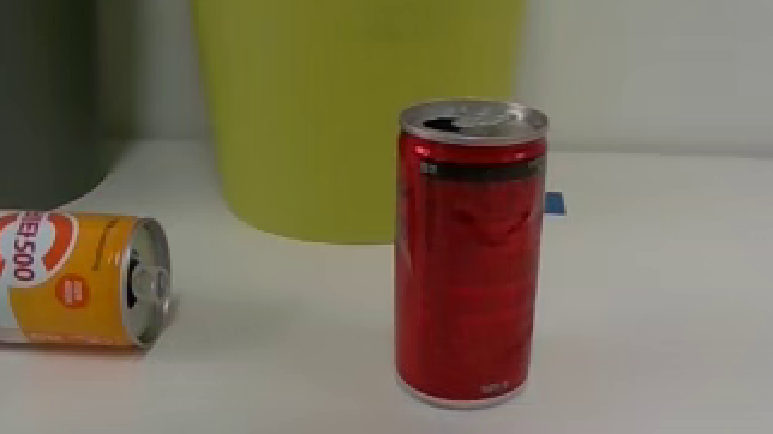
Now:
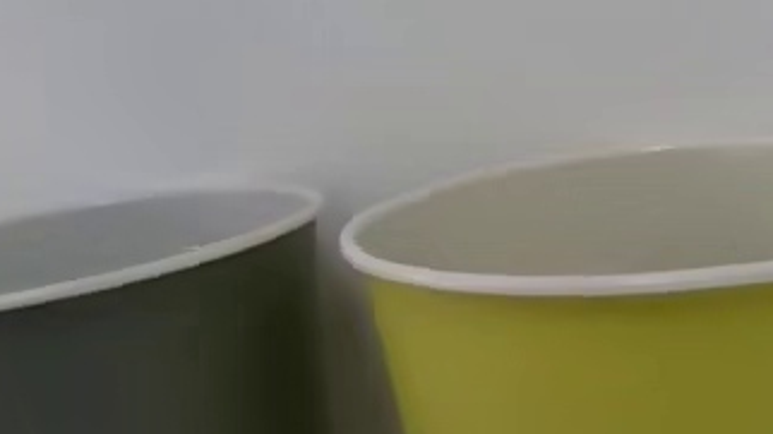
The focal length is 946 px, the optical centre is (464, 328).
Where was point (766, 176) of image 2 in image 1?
out of view
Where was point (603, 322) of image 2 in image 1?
out of view
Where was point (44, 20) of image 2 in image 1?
out of view
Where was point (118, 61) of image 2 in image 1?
out of view
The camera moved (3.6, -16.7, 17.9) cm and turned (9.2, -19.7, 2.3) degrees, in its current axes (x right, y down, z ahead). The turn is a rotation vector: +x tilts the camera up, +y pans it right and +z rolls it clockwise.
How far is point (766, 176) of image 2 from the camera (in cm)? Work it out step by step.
In image 1: out of view, so can't triangulate
Depth by eye ≈ 37.4 cm
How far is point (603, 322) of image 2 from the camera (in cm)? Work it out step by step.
In image 1: out of view, so can't triangulate
Depth by eye ≈ 22.4 cm
